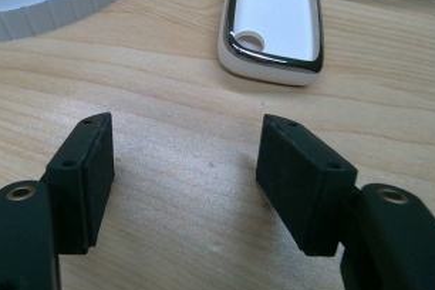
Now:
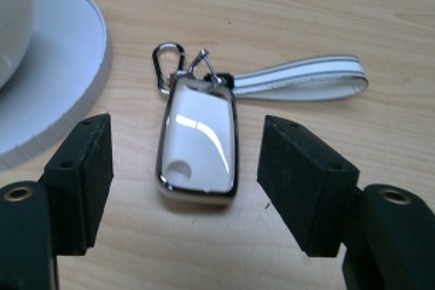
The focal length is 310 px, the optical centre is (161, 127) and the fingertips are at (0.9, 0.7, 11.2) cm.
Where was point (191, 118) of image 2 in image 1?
out of view
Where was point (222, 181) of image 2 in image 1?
[304, 53]
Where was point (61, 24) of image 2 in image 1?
out of view
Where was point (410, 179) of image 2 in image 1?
out of view
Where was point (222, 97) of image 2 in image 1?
out of view
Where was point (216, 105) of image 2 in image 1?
out of view
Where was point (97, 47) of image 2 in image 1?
out of view
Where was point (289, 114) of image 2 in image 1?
[369, 8]
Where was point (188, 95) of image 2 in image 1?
out of view
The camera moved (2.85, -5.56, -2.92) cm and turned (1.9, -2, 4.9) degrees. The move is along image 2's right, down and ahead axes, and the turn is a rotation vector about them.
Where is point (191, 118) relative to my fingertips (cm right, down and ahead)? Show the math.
Same point in image 1: out of view, so can't triangulate
Depth by eye ≈ 16.5 cm
Right of the camera = (x − centre x) × depth ÷ focal length = (191 − 161) × 16.5 ÷ 310 = 1.6 cm
Down from the camera = (y − centre y) × depth ÷ focal length = (118 − 127) × 16.5 ÷ 310 = -0.5 cm
From the fingertips = (right, down, depth) − fingertips = (1.6, -0.5, 16.5) − (0.9, 0.7, 11.2) = (0.7, -1.2, 5.3) cm
Between the fingers? no
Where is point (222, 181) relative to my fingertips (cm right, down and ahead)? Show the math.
Same point in image 1: (304, 53)
Lens distortion: small
Without the rotation = (304, 53) rotated by (-1.9, 2, -4.9) degrees = (310, 50)
Disparity in y = 50 − 181 = -131 px
Pixels from centre = 50 − 127 = -77 px
Depth = (focal length × move down − pixels from centre × move ahead) ÷ disparity = (310 × (-5.56) − (-77) × (-2.92)) ÷ (-131) = (-1723.6 − 224.84) ÷ (-131) = -1948.44 ÷ (-131) = 14.9 cm
Right of the camera = (x − centre x) × depth ÷ focal length = (222 − 161) × 14.9 ÷ 310 = 2.9 cm
Down from the camera = (y − centre y) × depth ÷ focal length = (181 − 127) × 14.9 ÷ 310 = 2.6 cm
From the fingertips = (right, down, depth) − fingertips = (2.9, 2.6, 14.9) − (0.9, 0.7, 11.2) = (2.0, 1.9, 3.7) cm
Between the fingers? no
